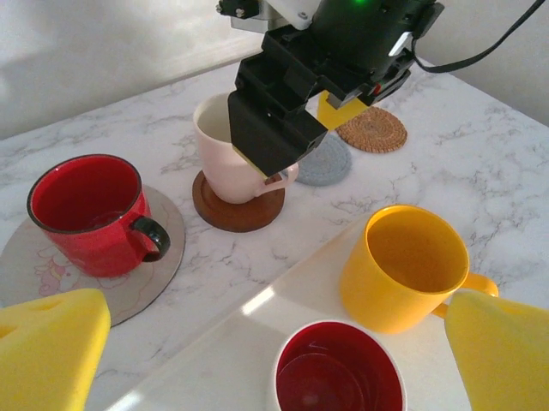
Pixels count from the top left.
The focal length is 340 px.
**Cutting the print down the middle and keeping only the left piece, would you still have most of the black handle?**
yes

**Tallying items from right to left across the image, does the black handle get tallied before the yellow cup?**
no

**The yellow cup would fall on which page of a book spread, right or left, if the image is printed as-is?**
right

